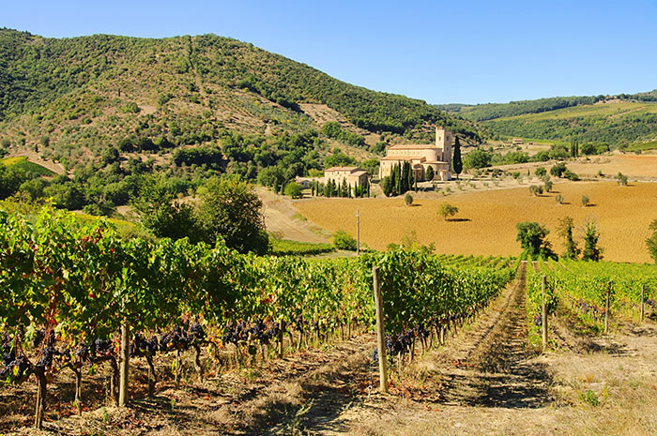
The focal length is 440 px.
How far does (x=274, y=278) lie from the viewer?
11.2m

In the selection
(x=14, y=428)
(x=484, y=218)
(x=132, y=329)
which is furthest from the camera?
(x=484, y=218)

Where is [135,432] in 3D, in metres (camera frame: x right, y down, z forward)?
(-2.71, 3.02, 6.19)

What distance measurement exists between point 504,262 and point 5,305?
1915 inches

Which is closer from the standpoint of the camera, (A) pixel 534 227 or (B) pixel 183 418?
(B) pixel 183 418

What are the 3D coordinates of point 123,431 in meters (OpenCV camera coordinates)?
(-2.86, 2.99, 6.14)

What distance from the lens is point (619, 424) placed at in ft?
19.5

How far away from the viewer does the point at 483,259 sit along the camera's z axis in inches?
1950

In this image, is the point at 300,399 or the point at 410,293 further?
the point at 410,293

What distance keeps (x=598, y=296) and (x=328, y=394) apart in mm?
14867

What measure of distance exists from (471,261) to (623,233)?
2836 centimetres

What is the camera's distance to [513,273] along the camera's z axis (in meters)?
39.2

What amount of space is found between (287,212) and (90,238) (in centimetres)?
6921

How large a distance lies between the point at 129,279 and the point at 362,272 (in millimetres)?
4411

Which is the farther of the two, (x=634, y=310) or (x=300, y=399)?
(x=634, y=310)

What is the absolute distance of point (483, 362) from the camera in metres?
11.8

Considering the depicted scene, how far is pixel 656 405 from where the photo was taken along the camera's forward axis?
671 centimetres

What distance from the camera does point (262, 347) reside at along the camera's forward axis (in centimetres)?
1045

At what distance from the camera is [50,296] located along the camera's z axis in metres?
6.10

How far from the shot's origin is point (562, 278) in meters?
25.7

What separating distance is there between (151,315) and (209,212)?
35.9 metres

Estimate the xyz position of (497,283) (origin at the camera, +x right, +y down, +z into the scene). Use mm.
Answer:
(10131, 3929, 26328)

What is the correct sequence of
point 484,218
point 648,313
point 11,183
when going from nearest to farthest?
point 648,313 < point 11,183 < point 484,218
